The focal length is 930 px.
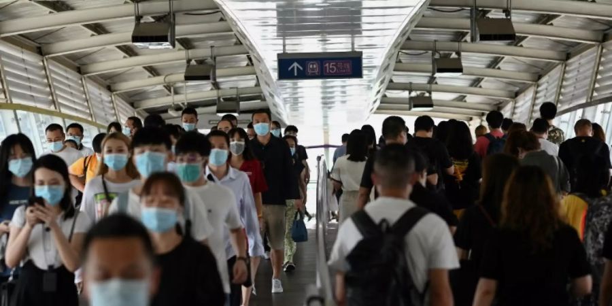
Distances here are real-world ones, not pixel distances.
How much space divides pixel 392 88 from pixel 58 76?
15125 mm

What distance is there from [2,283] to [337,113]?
26.3m

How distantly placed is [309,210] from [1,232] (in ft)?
56.2

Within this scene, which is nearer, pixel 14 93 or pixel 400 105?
pixel 14 93

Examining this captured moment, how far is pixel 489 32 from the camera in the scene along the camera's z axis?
598 inches

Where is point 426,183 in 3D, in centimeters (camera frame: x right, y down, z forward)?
(89, 22, 692)

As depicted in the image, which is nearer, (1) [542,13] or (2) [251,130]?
(2) [251,130]

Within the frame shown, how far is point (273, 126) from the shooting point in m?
13.4

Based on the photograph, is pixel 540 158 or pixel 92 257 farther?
pixel 540 158

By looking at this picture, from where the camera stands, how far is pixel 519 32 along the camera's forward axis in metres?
22.6

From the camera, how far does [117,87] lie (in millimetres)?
30719

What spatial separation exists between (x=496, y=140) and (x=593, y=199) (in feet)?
12.7

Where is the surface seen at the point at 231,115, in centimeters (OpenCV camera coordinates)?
(-80, -40, 1004)

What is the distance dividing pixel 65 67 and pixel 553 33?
12.8 m

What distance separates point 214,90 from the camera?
35.5m

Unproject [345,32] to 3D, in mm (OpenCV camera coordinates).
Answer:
(695, -2145, 16547)

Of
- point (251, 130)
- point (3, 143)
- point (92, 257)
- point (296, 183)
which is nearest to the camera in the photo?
point (92, 257)

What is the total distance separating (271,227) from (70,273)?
4442 millimetres

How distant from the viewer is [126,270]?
2650 mm

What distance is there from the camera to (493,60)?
98.3ft

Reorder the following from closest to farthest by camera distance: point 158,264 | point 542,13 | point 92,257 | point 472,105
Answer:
point 92,257
point 158,264
point 542,13
point 472,105

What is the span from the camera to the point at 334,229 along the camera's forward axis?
600 inches

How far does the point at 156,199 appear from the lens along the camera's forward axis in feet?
13.5
